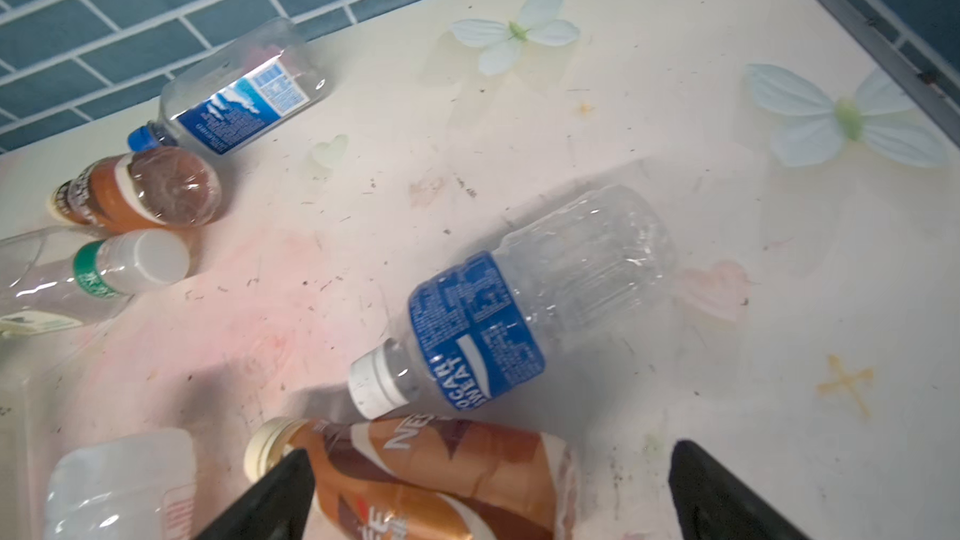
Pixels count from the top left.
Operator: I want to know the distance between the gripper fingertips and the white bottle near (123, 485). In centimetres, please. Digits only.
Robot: 20.2
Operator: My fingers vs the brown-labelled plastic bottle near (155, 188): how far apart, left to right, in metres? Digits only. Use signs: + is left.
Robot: 0.231
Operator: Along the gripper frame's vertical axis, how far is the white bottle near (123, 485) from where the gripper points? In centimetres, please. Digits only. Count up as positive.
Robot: -8.5
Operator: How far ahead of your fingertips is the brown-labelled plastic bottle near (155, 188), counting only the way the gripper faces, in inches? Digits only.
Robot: 7.4
